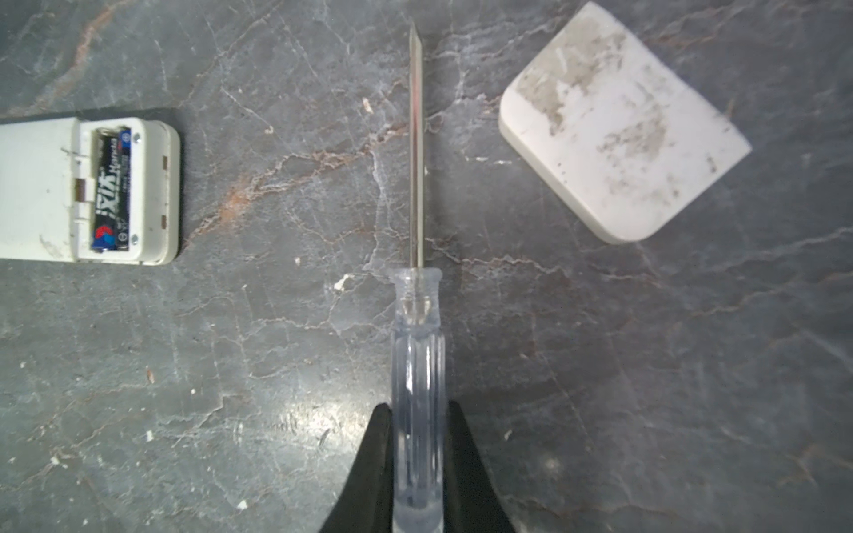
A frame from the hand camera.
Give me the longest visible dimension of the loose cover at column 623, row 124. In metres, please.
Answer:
0.055m
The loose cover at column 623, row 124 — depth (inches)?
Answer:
3.1in
